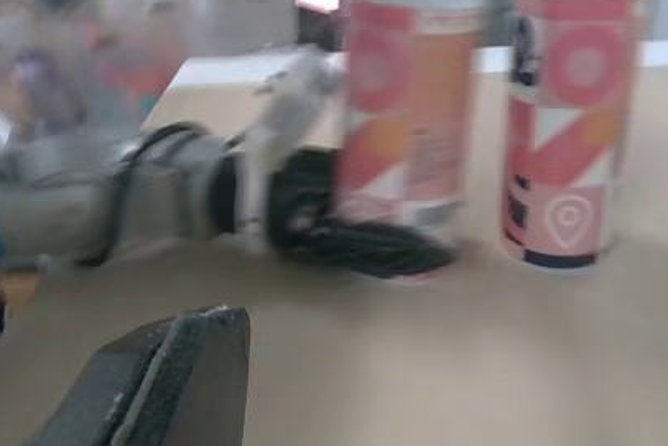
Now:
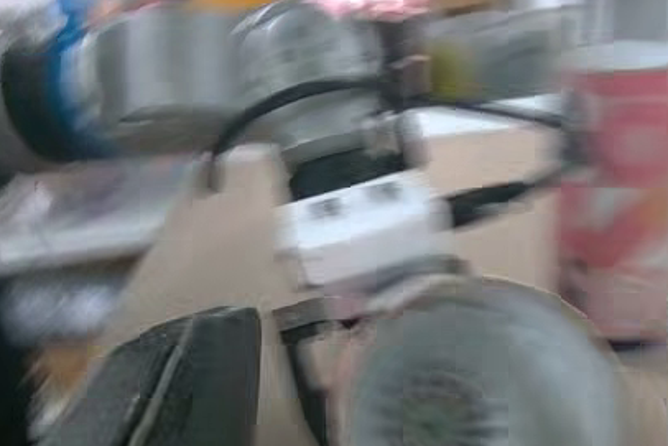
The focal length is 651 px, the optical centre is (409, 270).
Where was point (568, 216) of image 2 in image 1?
[520, 139]
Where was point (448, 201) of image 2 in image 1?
moved
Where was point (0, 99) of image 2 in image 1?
moved
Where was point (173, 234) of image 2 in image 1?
hidden
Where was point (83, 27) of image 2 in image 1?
moved
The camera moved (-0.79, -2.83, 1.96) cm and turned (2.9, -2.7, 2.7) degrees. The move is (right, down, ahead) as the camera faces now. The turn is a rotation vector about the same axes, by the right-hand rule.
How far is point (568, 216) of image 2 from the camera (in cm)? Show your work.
Match in image 1: (520, 139)
Lens distortion: small
Without the rotation = (520, 139) rotated by (-2.9, 2.7, -2.7) degrees = (545, 166)
Disparity in y = 166 - 216 = -50 px
Pixels from centre = 166 - 270 = -104 px
Depth = (focal length * move down - pixels from centre * move ahead) / disparity = (651 * (-2.83) - (-104) * 1.96) / (-50) = (-1842.33 - (-203.84)) / (-50) = -1638.49 / (-50) = 32.8 cm
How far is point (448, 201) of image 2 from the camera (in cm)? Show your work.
Match in image 1: it moved, so can't triangulate
Estimated depth ~ 22.2 cm
